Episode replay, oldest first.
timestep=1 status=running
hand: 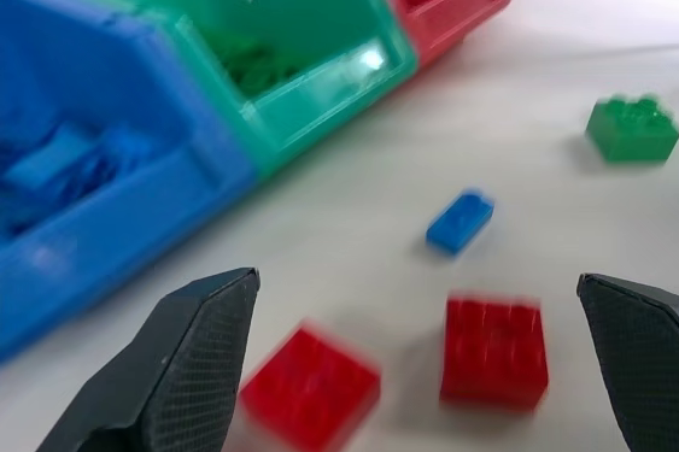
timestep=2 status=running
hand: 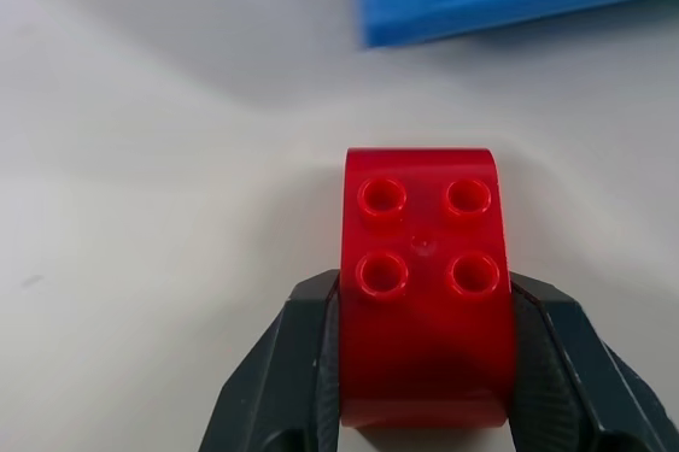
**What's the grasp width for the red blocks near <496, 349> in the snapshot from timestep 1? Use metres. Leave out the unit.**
0.031

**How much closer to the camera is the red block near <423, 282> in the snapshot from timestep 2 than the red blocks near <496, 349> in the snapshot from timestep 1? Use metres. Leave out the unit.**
0.062

